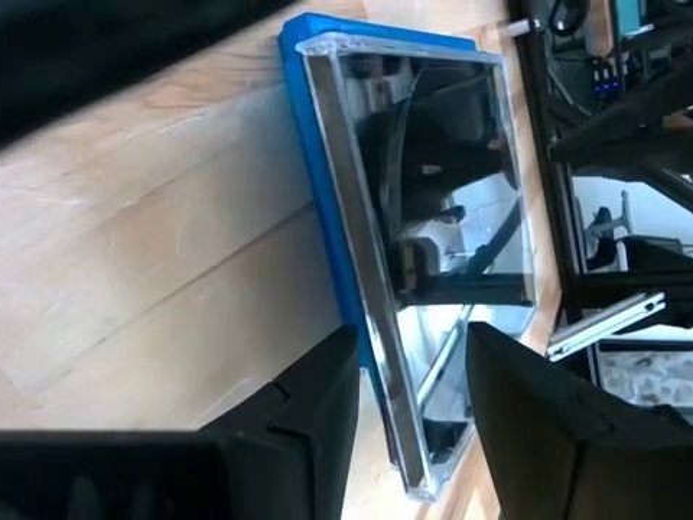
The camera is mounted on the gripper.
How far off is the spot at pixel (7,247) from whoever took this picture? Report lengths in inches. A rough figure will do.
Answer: 4 inches
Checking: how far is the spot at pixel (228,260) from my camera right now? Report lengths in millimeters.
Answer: 148 millimeters
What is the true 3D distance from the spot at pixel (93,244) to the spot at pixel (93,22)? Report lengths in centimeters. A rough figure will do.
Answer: 6 centimeters
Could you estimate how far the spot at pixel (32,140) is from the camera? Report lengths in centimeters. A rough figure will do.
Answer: 11 centimeters
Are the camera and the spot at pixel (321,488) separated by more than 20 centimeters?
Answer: No
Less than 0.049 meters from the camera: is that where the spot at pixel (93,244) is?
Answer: No
